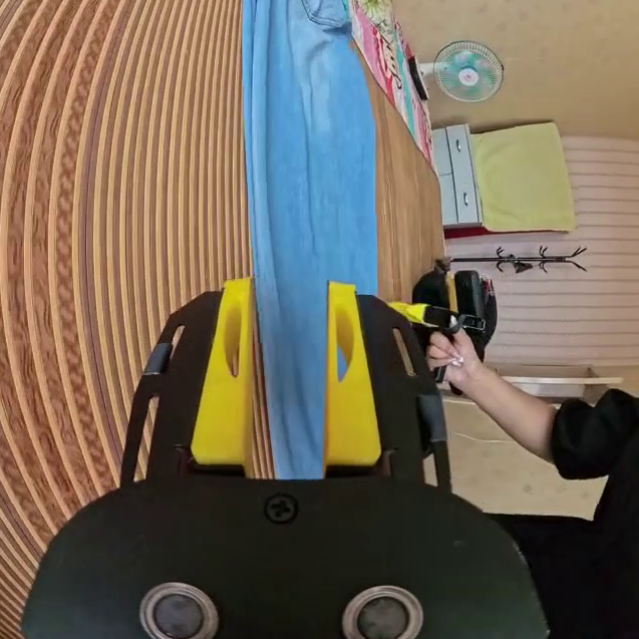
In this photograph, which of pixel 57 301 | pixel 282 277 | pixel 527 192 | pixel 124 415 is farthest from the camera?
pixel 527 192

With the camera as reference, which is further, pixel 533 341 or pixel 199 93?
pixel 533 341

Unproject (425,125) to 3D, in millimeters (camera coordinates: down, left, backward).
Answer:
(-1007, -593, -1220)

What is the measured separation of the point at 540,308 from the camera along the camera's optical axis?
2.515 meters

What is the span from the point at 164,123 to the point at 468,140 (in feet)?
9.691

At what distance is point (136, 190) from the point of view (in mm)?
130

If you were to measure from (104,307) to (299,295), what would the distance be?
0.181 m

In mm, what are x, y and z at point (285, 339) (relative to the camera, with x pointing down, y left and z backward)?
(19, 32, -262)

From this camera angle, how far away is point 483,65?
0.939m

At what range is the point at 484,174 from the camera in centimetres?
225.9

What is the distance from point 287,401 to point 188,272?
160 mm

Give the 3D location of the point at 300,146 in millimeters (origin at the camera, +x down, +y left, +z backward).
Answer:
(-179, 18, -258)

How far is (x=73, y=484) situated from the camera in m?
0.109

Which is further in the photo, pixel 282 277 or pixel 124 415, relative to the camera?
pixel 282 277

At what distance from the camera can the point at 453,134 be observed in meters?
2.165

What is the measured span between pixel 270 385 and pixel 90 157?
21.9cm

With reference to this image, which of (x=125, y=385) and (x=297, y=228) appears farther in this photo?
(x=297, y=228)

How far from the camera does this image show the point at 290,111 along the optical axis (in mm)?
239

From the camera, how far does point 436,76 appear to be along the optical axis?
1126mm

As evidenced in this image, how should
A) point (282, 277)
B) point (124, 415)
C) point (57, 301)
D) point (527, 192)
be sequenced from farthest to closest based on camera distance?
point (527, 192) > point (282, 277) > point (124, 415) > point (57, 301)

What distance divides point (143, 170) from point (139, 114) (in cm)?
3.7

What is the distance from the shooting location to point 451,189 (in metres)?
2.309

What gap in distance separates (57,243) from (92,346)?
2.29 inches
